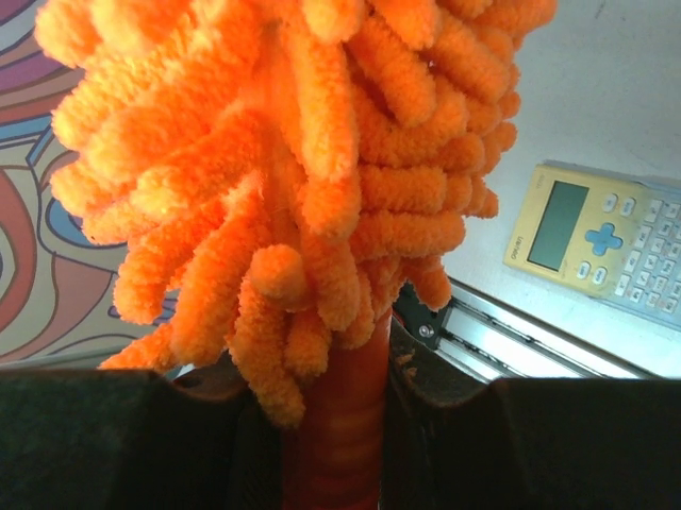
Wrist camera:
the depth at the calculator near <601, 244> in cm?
approx. 27.2 cm
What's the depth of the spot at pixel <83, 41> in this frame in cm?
approx. 6.1 cm
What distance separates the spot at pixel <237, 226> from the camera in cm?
approx. 6.9 cm
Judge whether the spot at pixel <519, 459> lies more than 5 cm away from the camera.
no
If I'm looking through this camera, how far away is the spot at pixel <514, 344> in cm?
approx. 32.9 cm
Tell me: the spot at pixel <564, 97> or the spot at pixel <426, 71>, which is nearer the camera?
the spot at pixel <426, 71>
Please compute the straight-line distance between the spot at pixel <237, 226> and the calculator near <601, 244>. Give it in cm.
approx. 27.6 cm
